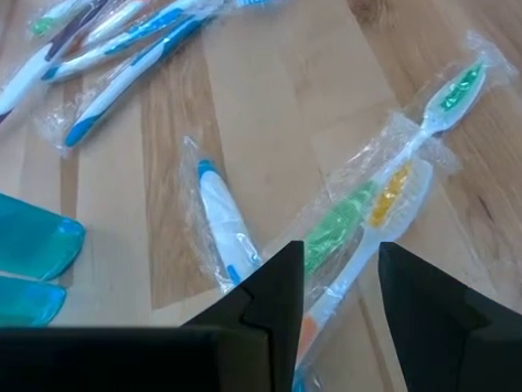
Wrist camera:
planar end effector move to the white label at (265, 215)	No white label in view.
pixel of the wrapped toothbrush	(397, 188)
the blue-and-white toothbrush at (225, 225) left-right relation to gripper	Left.
